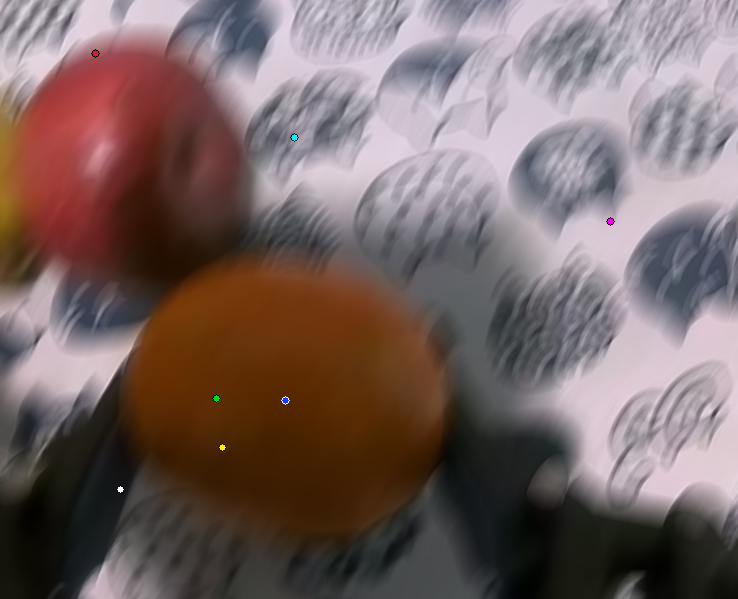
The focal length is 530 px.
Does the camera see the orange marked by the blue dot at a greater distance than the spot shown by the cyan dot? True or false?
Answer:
False.
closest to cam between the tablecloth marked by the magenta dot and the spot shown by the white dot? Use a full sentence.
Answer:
Looking at the tablecloth marked by the magenta dot and the spot shown by the white dot, what sits nearer the lens is the spot shown by the white dot.
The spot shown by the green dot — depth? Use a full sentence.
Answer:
From the lens, the spot shown by the green dot is about 3.2 inches away.
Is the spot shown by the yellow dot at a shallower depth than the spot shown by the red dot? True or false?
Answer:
True.
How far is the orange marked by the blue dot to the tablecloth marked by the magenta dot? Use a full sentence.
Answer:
The orange marked by the blue dot and the tablecloth marked by the magenta dot are 5.1 inches apart.
